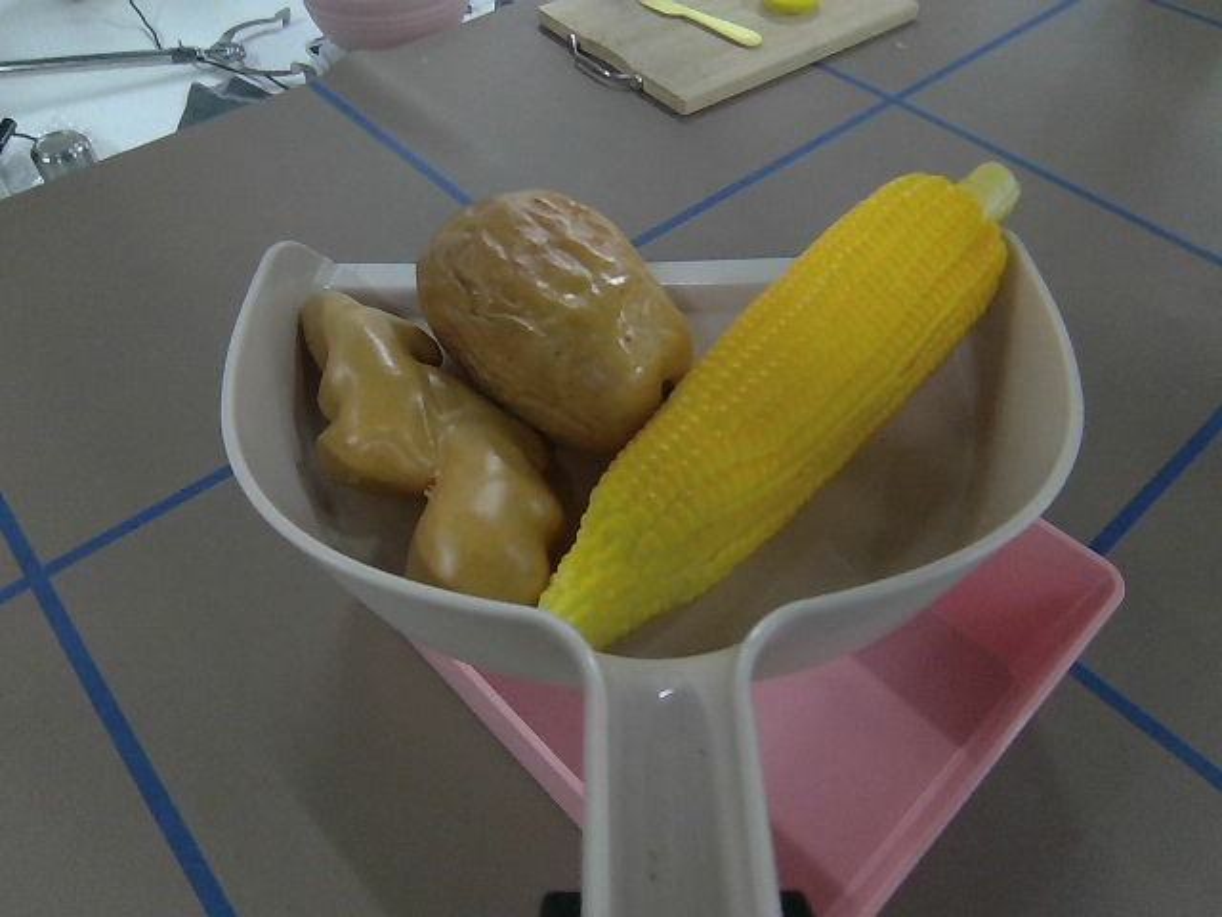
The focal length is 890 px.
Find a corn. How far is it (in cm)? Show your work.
Pixel: (871, 306)
Opposite edges: (720, 336), (847, 459)
Apparent size = √((847 − 720)² + (459 − 336)²) = 177 px
Physical size ≈ 4.5 cm
Distance from the camera = focal length × physical size / apparent size = 890 × 4.5 / 177 = 22.6 cm
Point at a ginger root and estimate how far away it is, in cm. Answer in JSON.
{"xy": [409, 430], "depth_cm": 22.3}
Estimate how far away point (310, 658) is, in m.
0.48
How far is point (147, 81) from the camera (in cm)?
106.1
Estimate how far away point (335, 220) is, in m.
0.72
